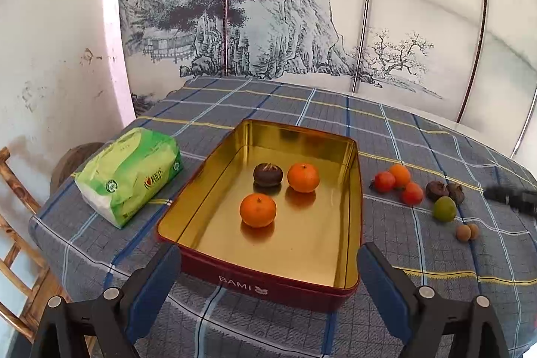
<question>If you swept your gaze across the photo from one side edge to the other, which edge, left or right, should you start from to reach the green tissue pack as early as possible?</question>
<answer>Left.</answer>
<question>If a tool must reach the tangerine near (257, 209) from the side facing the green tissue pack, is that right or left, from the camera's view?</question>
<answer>Left.</answer>
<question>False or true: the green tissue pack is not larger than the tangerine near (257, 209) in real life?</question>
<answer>False.</answer>
